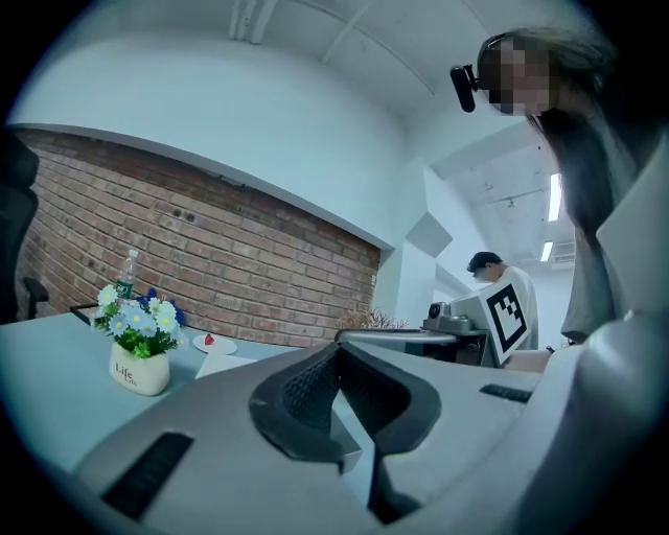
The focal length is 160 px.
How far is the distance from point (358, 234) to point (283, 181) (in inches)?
19.06

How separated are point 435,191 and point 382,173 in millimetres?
396

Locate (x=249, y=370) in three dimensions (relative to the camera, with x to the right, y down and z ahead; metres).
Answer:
(-0.042, 0.051, 0.064)

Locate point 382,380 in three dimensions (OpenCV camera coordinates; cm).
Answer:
(2.2, 5.4, 6.4)

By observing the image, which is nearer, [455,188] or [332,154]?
[332,154]

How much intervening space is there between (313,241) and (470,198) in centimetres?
301.2

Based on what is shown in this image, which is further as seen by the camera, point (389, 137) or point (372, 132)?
point (389, 137)

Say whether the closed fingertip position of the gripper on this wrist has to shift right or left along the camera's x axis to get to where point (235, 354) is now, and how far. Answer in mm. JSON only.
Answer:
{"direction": "left", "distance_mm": 345}

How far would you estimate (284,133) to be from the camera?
0.650m

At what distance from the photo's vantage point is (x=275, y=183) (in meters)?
0.608

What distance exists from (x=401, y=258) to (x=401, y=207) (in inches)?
14.63

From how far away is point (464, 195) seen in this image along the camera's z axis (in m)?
2.150

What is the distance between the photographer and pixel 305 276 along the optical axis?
2.570 feet

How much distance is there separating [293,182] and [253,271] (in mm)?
438

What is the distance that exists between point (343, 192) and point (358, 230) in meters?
0.218

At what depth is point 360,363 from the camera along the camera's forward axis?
0.083 m

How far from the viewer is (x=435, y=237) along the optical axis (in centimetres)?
96.5

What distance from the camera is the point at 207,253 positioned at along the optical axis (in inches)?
22.03

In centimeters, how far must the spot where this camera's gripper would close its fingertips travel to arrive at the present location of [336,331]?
79.0

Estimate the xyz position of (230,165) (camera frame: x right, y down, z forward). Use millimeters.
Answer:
(-431, -417, 511)

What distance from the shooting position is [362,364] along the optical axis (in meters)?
0.081

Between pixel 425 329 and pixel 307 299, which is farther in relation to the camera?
pixel 307 299

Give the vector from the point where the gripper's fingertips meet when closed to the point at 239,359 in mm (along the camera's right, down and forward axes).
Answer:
(-225, 158, 186)

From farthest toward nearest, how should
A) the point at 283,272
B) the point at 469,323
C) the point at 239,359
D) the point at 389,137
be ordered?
the point at 389,137 > the point at 283,272 > the point at 239,359 > the point at 469,323

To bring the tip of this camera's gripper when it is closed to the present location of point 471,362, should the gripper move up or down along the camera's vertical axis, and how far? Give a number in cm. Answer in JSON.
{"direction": "down", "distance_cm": 3.0}

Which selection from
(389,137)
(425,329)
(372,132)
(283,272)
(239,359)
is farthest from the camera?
(389,137)

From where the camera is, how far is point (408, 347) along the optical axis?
10.4cm
